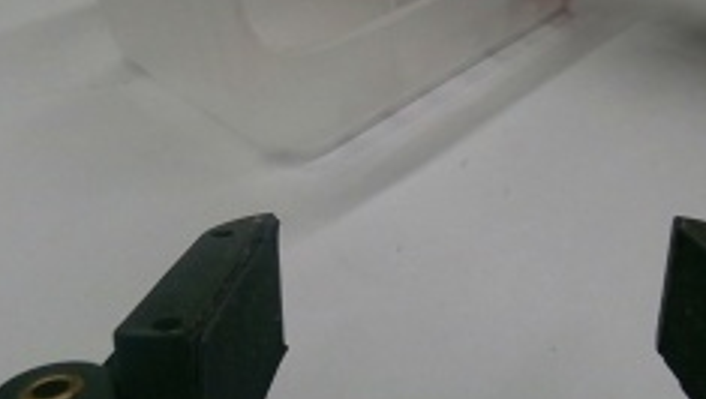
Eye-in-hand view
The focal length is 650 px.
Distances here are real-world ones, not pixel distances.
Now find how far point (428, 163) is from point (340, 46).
2.3 inches.
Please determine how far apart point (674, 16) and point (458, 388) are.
11.0 inches.
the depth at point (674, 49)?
12.9 inches.
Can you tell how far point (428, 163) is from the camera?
10.0 inches.
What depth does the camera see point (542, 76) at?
12.0 inches.
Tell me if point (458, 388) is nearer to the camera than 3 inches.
No.
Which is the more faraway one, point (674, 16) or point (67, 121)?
Point (674, 16).
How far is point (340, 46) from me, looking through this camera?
8.9 inches.
